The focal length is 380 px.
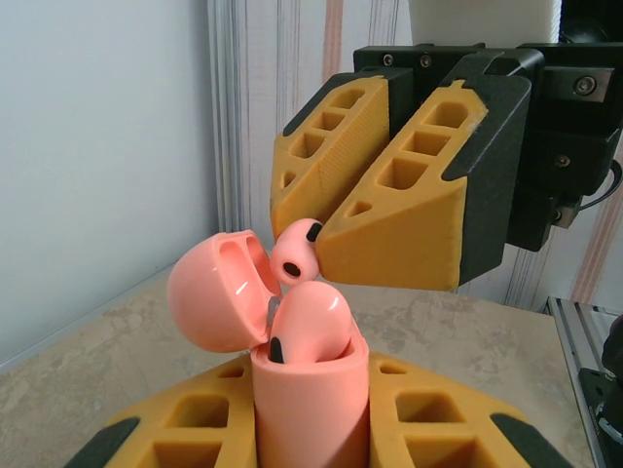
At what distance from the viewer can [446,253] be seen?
98 mm

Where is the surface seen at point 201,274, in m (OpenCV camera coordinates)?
(-0.018, 0.007, 0.063)

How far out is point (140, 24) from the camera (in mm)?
697

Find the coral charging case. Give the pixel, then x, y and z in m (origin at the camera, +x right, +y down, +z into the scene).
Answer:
(310, 409), at (0.000, 0.028, 0.059)

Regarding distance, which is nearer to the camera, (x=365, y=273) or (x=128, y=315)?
(x=365, y=273)

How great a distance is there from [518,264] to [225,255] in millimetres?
786

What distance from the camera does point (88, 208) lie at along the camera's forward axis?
2.229 feet

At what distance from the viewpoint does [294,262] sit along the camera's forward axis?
97 millimetres

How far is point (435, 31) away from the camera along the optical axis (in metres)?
0.143

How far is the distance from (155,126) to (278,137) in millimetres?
741

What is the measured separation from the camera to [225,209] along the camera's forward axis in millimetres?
963

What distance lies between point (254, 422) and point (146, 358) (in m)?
0.543

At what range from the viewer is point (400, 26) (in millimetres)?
685

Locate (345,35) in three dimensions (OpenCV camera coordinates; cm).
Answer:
(7.2, -37.7, 72.7)

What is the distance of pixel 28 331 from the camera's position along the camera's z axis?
2.054 feet

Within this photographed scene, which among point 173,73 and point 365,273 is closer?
point 365,273

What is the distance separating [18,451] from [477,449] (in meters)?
0.522
